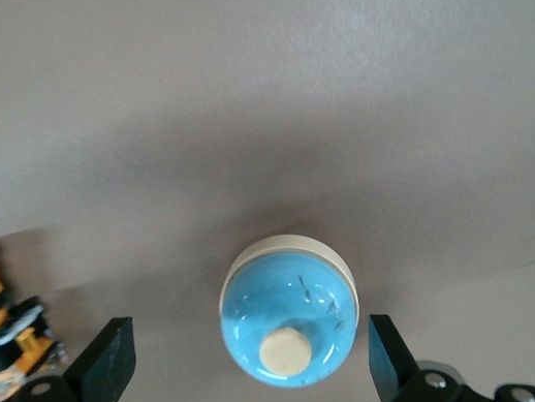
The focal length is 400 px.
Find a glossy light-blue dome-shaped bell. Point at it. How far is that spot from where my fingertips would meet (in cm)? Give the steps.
Where the fingertips would meet: at (250, 323), depth ≈ 16.4 cm
Glossy light-blue dome-shaped bell: at (289, 307), depth ≈ 15.5 cm
Ahead = object depth − fingertip depth = 15.5 − 16.4 = -0.9 cm
Right of the fingertips ≈ 1.6 cm
Down from the fingertips ≈ -0.9 cm
Total distance = √(ahead² + right² + down²) = √((-0.9)² + 1.6² + (-0.9)²) = 2.0 cm
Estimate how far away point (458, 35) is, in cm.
16.3
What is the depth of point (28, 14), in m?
0.172
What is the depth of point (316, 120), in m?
0.174
